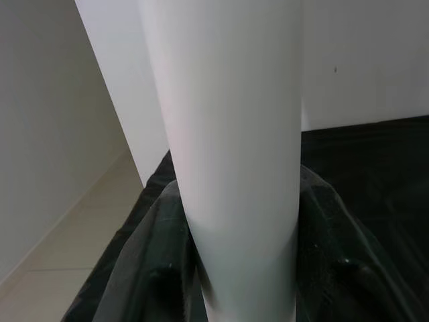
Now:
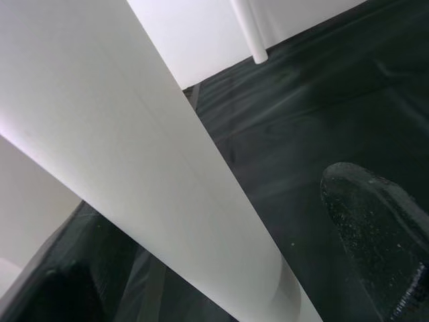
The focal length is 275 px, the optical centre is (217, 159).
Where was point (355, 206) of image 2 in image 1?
on the gripper
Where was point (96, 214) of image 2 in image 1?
on the gripper
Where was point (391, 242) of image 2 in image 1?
on the gripper
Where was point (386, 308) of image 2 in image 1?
on the gripper
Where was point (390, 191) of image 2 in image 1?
on the gripper
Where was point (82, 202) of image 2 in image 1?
on the gripper
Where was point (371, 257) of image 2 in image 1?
on the gripper
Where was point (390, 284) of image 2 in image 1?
on the gripper
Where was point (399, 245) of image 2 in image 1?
on the gripper
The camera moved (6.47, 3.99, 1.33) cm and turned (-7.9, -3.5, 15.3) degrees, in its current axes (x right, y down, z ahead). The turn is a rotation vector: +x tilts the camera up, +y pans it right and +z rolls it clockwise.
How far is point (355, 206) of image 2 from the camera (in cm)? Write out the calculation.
Same point in image 1: it moves with the camera, so can't triangulate
Estimated depth ≈ 7.8 cm
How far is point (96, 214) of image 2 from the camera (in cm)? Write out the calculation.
Same point in image 1: it moves with the camera, so can't triangulate
Estimated depth ≈ 6.6 cm
